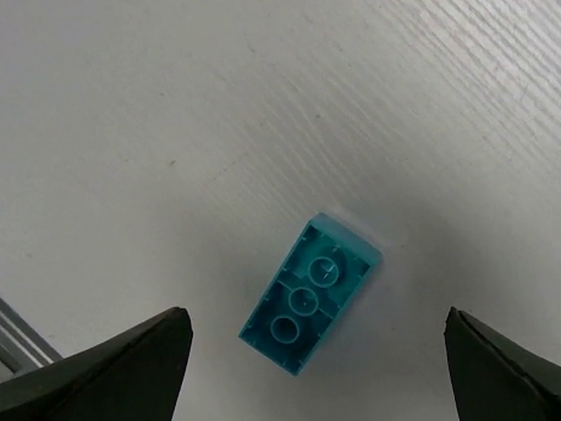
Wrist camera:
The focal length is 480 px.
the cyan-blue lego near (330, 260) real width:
0.031 metres
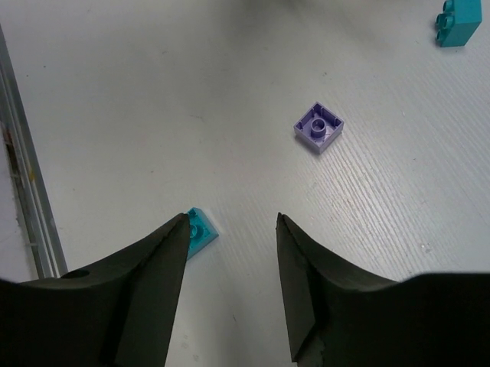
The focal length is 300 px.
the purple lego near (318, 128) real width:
0.035 metres
